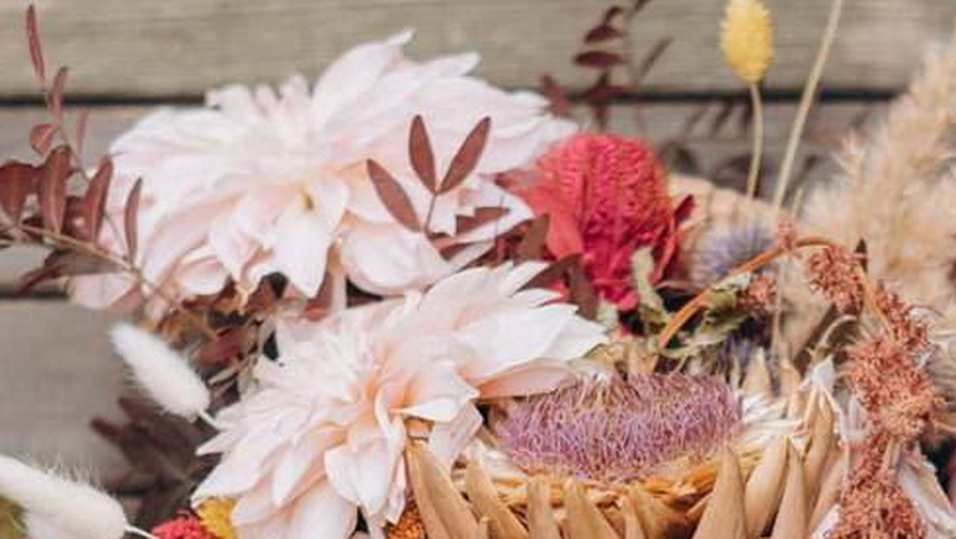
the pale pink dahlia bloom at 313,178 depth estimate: 853 mm
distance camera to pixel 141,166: 871 mm
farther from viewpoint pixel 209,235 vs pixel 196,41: pixel 196,41
